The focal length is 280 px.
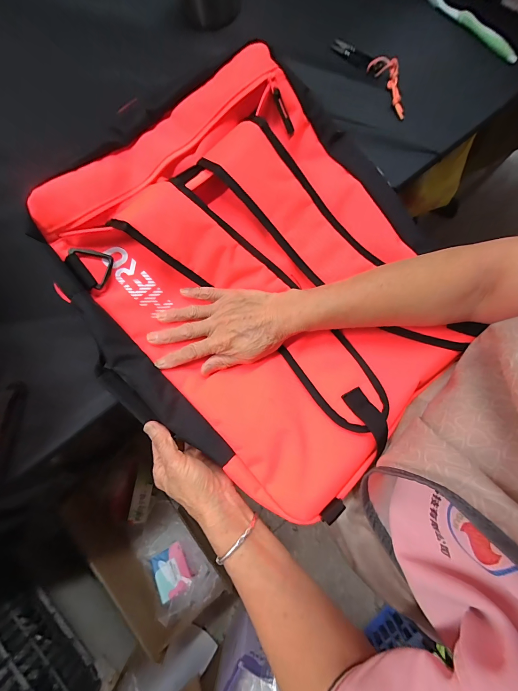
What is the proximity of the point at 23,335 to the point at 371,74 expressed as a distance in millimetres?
665

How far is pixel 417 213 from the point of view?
762 mm

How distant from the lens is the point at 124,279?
1.127ft

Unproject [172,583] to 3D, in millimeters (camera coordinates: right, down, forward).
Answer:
(-238, 656, 783)

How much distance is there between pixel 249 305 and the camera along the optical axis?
34.3 centimetres

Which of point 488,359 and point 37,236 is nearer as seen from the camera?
point 488,359

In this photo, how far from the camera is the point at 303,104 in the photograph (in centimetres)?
36.4

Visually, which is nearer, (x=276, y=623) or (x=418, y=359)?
(x=276, y=623)

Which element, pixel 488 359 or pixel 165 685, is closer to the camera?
pixel 488 359

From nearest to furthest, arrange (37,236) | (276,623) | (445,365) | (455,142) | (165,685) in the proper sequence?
(276,623), (37,236), (445,365), (455,142), (165,685)

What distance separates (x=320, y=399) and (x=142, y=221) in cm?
28.4

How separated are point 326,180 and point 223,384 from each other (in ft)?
0.973

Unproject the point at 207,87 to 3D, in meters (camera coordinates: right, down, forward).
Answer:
(-0.061, -0.309, 0.339)

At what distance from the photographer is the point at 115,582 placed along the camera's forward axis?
0.723 metres

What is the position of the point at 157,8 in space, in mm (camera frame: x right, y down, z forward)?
(-165, -547, 460)

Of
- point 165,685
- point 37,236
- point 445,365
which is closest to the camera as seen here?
point 37,236

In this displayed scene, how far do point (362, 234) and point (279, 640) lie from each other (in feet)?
1.436

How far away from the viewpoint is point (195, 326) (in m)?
0.339

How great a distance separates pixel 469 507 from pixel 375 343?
220 mm

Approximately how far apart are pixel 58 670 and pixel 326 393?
733 mm

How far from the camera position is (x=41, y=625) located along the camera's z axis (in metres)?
0.561

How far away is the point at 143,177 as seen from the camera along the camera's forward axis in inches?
13.62

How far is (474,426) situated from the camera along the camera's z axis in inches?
8.24
